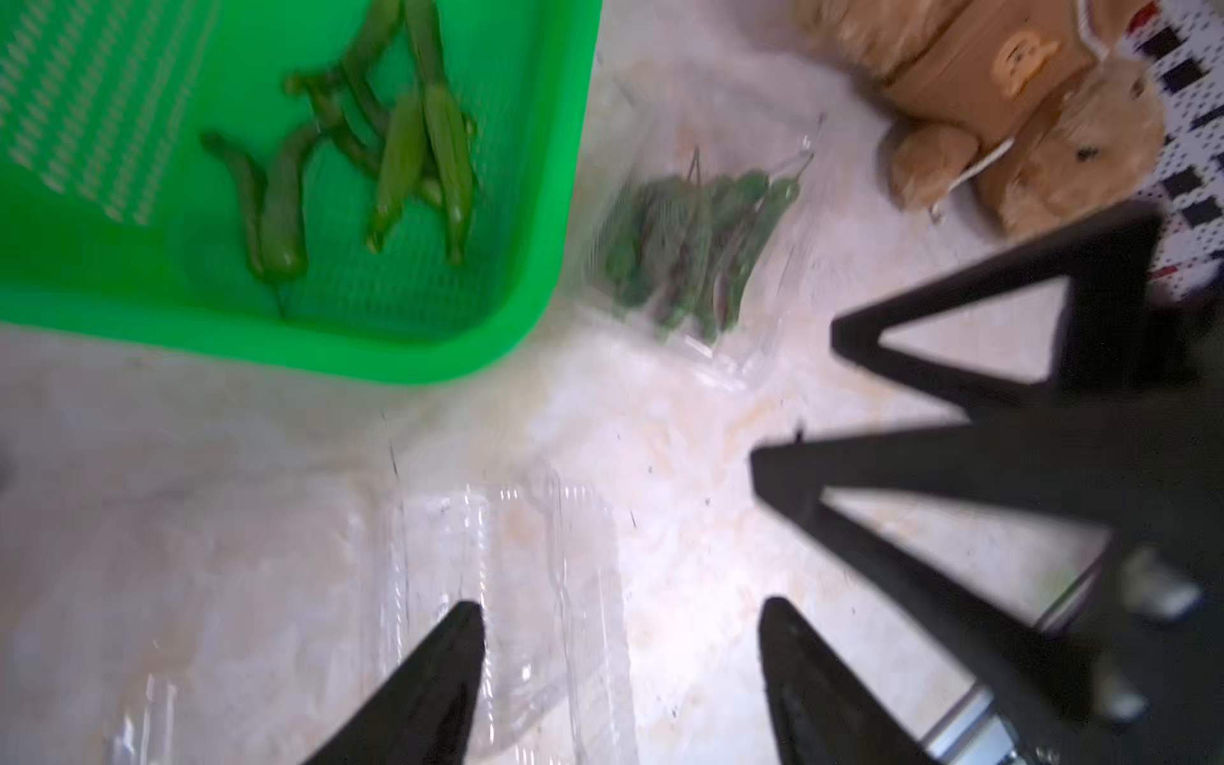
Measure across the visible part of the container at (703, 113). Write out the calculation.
Real size: about 21.8 cm
Edge pixels: (652, 343), (727, 81)
Size in the image = sqrt((727 - 652)^2 + (343 - 81)^2) = 273 px
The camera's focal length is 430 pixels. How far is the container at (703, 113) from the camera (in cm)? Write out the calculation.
Depth = focal length * real size / size in the image = 430 * 21.8 / 273 = 34.3 cm
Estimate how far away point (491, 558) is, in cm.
26.3
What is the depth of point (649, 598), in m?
0.275
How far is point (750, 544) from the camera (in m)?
0.292
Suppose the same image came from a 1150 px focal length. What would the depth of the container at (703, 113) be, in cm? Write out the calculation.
Depth = focal length * real size / size in the image = 1150 * 21.8 / 273 = 91.8 cm
